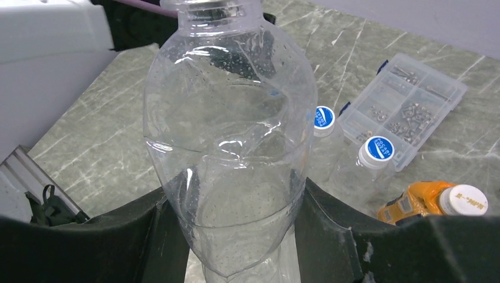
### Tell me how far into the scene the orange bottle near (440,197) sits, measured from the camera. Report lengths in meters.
0.245 meters

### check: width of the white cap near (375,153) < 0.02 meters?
no

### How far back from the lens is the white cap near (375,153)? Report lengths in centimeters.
26.3 centimeters

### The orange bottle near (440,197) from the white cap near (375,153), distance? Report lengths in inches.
2.8 inches

